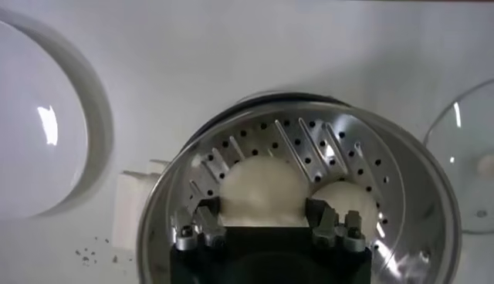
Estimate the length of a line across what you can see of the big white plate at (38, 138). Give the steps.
Physical span ≈ 26.7 cm
Opposite edges: (43, 51), (43, 211)
Span in the image = 211 - 51 = 160 px
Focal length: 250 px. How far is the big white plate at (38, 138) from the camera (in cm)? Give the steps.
Depth = focal length × physical span / span in the image = 250 × 26.7 / 160 = 41.7 cm
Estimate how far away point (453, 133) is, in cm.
43.0
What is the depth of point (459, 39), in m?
0.392
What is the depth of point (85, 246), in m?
0.472
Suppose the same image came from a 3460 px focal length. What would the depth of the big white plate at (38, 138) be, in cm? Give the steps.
Depth = focal length × physical span / span in the image = 3460 × 26.7 / 160 = 577.4 cm
